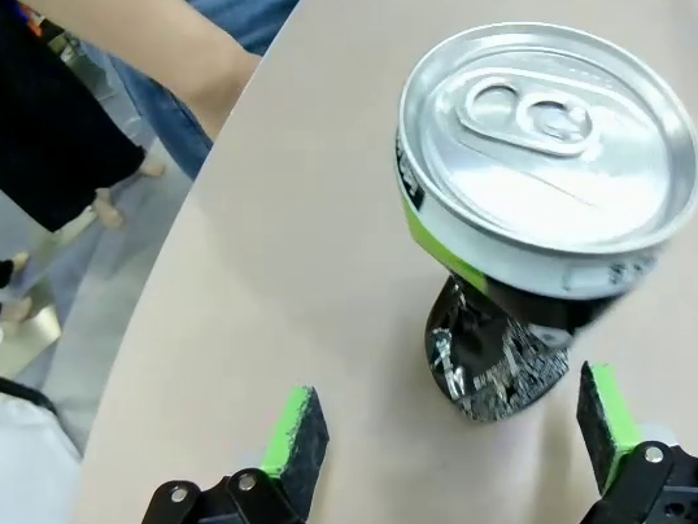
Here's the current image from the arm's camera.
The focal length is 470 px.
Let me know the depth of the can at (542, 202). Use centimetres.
Approximately 6.9 centimetres.
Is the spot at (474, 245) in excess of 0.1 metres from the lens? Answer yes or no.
no
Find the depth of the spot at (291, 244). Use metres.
Somewhere near 0.221 metres.
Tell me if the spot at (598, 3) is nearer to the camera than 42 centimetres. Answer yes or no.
yes
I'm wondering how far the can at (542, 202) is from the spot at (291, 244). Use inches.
6.4 inches
